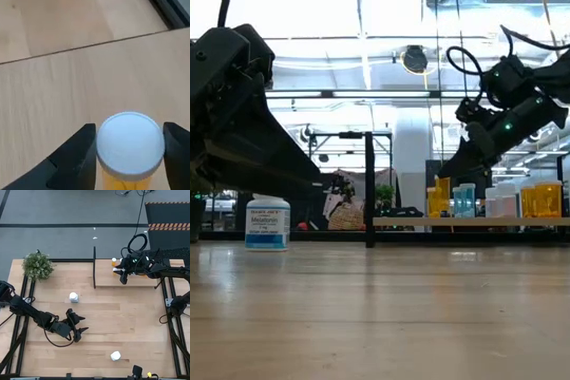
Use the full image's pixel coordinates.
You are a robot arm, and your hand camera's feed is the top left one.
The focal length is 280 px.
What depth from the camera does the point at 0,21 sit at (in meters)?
0.325

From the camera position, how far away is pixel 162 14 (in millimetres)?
327

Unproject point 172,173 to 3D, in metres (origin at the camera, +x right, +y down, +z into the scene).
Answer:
(0.026, 0.026, 0.093)

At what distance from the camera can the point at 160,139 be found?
3.96 inches

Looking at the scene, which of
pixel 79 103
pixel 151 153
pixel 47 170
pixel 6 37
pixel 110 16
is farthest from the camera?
pixel 110 16

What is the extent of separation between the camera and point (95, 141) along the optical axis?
91 millimetres

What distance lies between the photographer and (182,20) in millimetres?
300

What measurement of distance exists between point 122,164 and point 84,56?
0.147 meters

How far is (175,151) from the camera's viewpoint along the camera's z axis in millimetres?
89

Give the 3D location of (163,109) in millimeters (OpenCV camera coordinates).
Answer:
(50, 11, 200)

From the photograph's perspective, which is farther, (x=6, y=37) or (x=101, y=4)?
(x=101, y=4)

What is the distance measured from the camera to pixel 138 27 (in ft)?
1.051

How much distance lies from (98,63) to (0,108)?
3.27 inches

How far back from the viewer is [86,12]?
1.103 ft

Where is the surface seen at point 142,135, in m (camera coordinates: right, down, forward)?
(0.017, 0.015, 0.101)

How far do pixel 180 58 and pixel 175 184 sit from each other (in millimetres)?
159

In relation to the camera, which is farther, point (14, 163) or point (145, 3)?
point (145, 3)

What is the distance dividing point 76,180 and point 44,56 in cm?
17.7

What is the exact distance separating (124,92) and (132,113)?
103mm

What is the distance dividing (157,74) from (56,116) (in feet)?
0.284

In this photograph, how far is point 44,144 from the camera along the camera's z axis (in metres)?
0.185

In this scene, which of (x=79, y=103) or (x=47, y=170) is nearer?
(x=47, y=170)

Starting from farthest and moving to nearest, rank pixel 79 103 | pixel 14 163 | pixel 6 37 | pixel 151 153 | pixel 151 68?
pixel 6 37 → pixel 151 68 → pixel 79 103 → pixel 14 163 → pixel 151 153
